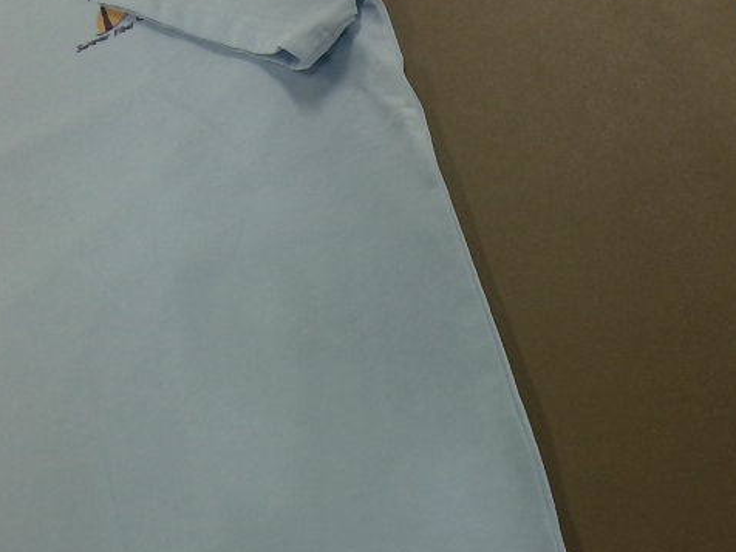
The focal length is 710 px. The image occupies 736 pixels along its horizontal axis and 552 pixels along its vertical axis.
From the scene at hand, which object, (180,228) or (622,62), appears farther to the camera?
(180,228)

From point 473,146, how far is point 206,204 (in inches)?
5.45

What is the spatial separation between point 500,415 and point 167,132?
235 millimetres

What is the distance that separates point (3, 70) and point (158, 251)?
182 mm

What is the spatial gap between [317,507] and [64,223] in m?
0.215

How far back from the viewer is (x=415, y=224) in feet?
1.068

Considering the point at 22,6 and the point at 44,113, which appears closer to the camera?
the point at 44,113

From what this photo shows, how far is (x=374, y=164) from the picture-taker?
1.122ft

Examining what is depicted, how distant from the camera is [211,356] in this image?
1.120 feet

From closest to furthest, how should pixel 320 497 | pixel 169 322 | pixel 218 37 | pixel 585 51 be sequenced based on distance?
pixel 320 497 < pixel 585 51 < pixel 169 322 < pixel 218 37

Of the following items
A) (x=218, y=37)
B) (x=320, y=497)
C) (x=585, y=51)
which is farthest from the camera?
(x=218, y=37)

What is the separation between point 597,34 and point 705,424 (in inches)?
7.04

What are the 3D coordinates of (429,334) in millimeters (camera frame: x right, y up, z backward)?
(26, -25, -307)

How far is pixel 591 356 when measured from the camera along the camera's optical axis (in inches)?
11.09

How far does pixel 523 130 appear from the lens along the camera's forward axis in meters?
0.323

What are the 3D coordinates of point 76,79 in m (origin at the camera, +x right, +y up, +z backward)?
(-0.168, 0.114, -0.430)

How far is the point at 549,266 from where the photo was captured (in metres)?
0.299

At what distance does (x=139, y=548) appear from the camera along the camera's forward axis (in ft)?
1.062

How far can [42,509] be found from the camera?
1.143 feet

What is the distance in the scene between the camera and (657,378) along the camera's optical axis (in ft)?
0.887

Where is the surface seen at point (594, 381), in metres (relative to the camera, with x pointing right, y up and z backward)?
(0.090, -0.042, -0.278)

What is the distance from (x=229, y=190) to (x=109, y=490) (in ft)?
0.510

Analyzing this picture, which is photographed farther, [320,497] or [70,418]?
[70,418]
